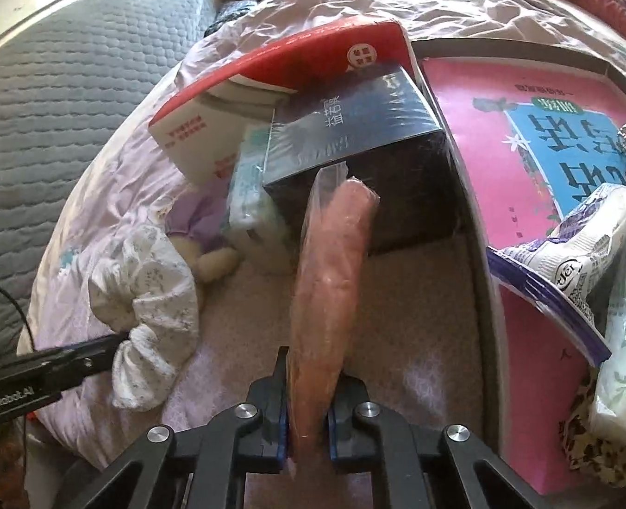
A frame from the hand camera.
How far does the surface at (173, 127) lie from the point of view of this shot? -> 164 millimeters
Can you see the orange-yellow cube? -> nope
